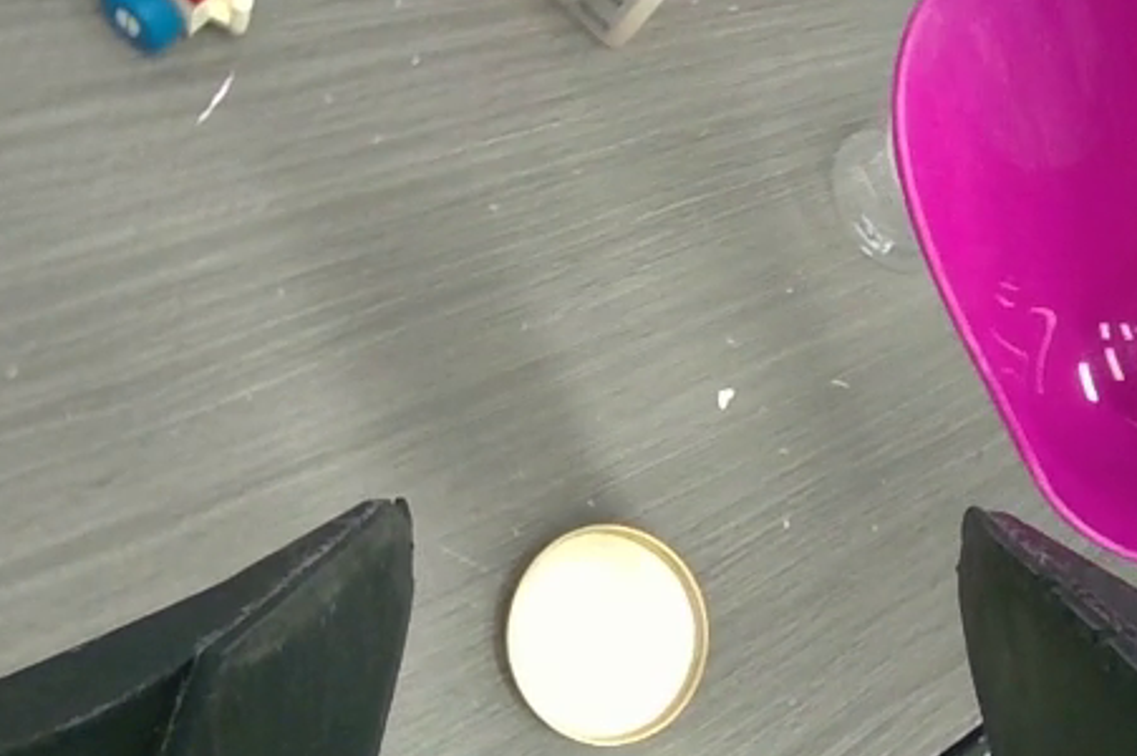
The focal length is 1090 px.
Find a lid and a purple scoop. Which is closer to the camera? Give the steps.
Lid: pixel (608, 613), depth ≈ 44.0 cm
Purple scoop: pixel (1105, 217), depth ≈ 19.1 cm
Depths: 19.1 < 44.0
Answer: purple scoop
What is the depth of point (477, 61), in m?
0.476
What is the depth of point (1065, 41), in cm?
17.3
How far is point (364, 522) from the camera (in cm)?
12.9
